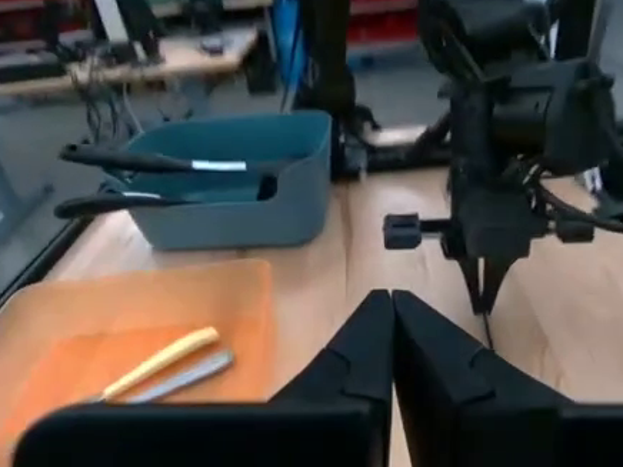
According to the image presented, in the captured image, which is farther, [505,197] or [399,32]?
[399,32]

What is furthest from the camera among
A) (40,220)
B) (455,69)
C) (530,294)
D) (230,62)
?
(40,220)

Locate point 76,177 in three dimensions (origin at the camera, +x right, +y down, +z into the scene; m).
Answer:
(-1.679, -0.400, 3.457)

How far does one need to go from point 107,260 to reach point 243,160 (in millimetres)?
235

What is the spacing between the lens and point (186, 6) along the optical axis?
10.533 ft

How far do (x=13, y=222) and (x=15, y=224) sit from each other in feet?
0.116

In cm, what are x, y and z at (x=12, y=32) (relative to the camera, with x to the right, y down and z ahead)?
(-199.1, -134.7, 324.3)

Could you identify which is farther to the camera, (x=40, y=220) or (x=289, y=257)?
(x=40, y=220)

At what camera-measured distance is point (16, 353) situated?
46.0 cm

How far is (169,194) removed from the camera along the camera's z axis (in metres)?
0.639

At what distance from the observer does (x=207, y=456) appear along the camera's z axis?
0.036 metres

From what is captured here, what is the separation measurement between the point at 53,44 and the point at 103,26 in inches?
13.92

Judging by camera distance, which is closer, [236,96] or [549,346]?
[549,346]

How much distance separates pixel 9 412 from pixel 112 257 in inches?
10.02

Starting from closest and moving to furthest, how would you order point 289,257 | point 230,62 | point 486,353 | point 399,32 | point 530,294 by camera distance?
point 486,353
point 530,294
point 289,257
point 230,62
point 399,32

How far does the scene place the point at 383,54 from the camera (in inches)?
204.76

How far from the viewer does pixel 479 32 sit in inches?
13.23

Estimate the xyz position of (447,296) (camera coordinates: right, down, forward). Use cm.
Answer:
(14.8, 6.8, 48.9)

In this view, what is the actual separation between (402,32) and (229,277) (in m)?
5.395

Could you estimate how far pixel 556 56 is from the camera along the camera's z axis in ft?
2.127

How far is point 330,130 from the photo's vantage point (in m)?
0.650

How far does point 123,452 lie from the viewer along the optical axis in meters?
0.037

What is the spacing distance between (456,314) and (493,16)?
0.909 feet
